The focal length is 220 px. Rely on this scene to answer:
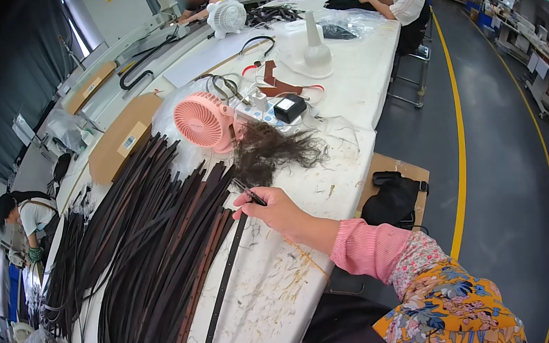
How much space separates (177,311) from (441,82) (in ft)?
8.95

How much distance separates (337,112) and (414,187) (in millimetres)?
396

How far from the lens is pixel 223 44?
1.15 metres

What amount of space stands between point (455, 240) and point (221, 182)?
1.30 m

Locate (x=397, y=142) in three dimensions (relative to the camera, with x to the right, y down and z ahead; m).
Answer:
(0.859, -0.227, 1.350)

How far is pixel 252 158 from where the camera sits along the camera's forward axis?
534 mm

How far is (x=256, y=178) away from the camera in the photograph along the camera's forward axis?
0.50m

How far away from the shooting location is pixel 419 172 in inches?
27.56

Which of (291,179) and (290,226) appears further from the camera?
(291,179)

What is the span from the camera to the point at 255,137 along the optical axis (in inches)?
22.55

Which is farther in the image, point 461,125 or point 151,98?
point 461,125

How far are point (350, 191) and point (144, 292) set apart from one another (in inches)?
21.52

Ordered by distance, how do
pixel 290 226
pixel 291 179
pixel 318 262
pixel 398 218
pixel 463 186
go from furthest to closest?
pixel 463 186 → pixel 398 218 → pixel 291 179 → pixel 318 262 → pixel 290 226

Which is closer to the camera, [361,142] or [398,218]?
[361,142]

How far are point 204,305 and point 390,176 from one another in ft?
2.33

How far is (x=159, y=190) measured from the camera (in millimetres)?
537

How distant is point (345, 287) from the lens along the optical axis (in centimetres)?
98.2

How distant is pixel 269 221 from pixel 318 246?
8.9 cm

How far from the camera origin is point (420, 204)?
0.63 metres

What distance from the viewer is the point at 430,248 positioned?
0.26m

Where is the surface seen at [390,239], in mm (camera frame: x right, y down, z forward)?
(186, 107, 299)

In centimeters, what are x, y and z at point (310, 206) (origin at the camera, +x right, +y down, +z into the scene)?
(7.3, 7.2, 43.8)

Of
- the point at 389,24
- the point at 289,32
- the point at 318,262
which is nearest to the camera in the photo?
the point at 318,262
